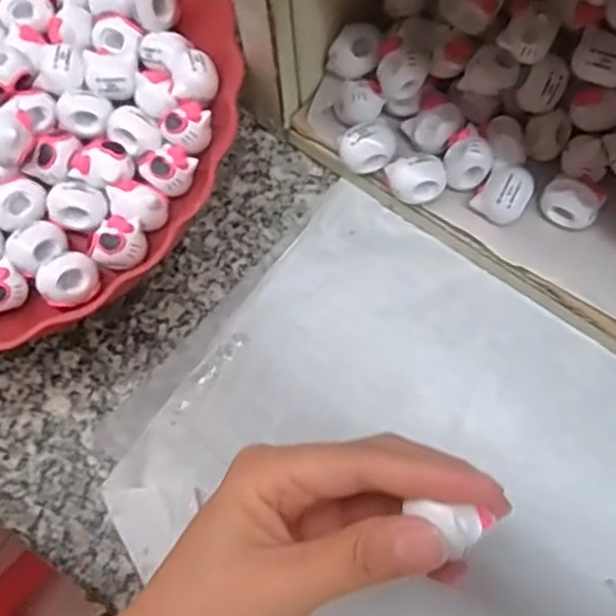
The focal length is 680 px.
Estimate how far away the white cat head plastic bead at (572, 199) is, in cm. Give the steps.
Edge pixels: (543, 190), (597, 215)
True size ≈ 2.7 cm
Apparent size = √((597 - 543)² + (215 - 190)²) = 60 px
Distance = focal length × true size / apparent size = 680 × 2.7 / 60 = 30.6 cm
